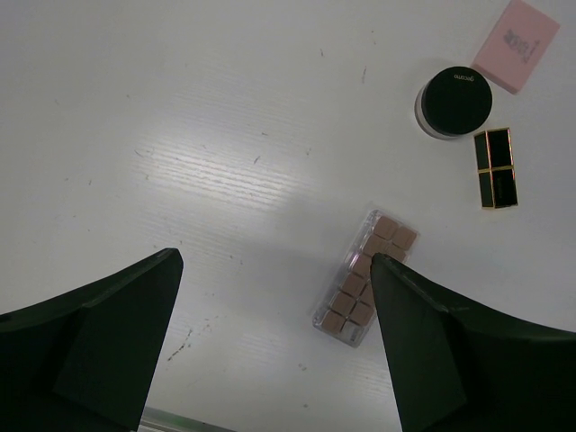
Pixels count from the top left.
nearer the camera? the surface at (x=186, y=130) or the surface at (x=173, y=297)
Answer:
Between the surface at (x=186, y=130) and the surface at (x=173, y=297), the one closer to the camera is the surface at (x=173, y=297).
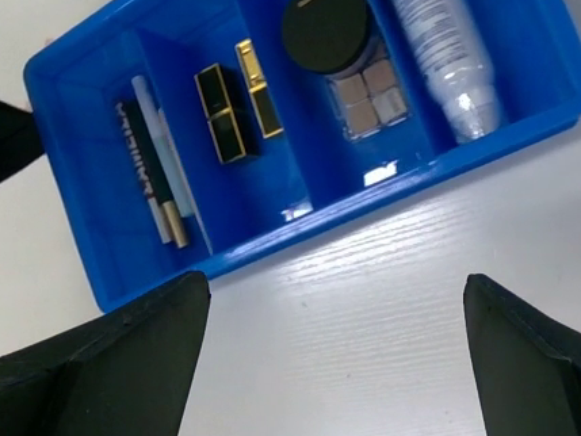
nearer the camera? the surface at (x=90, y=37) or the surface at (x=465, y=4)
Answer:
Between the surface at (x=90, y=37) and the surface at (x=465, y=4), the one closer to the camera is the surface at (x=465, y=4).
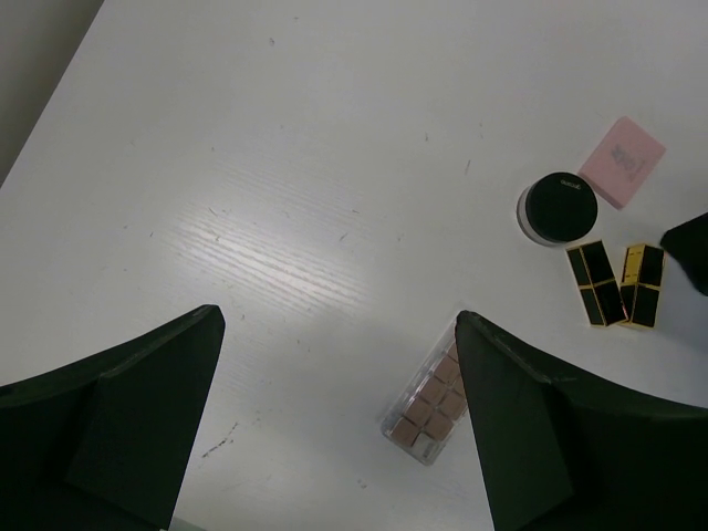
nearer the camera? the surface at (x=608, y=462) or the surface at (x=420, y=39)
Answer:
Between the surface at (x=608, y=462) and the surface at (x=420, y=39), the one closer to the camera is the surface at (x=608, y=462).
